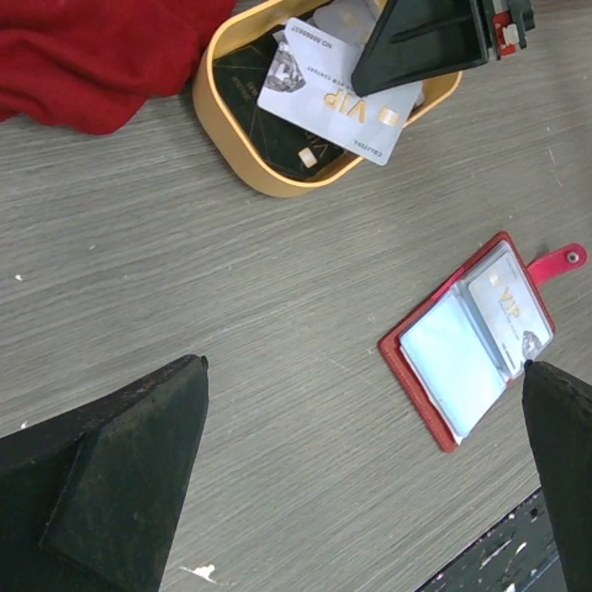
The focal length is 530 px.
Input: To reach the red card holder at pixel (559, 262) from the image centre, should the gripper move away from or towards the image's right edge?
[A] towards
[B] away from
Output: [A]
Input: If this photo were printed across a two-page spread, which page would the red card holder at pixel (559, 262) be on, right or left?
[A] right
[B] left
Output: [A]
